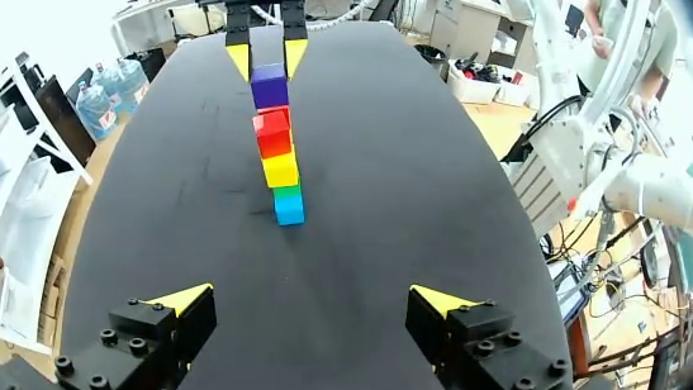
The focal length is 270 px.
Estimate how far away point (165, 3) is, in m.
1.785
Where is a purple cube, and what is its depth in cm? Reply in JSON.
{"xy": [267, 84], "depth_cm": 21.2}
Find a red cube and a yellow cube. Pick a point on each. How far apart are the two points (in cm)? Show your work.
Red cube: pixel (270, 125), depth ≈ 23.3 cm
Yellow cube: pixel (279, 167), depth ≈ 24.7 cm
Difference across the image ≈ 3.7 cm
Depth difference = 24.7 - 23.3 = 1.4 cm
Distance = sqrt(difference across the image^2 + depth difference^2) = sqrt(3.7^2 + 1.4^2) = 4.0 cm
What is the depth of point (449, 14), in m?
1.485
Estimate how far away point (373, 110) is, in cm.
43.6
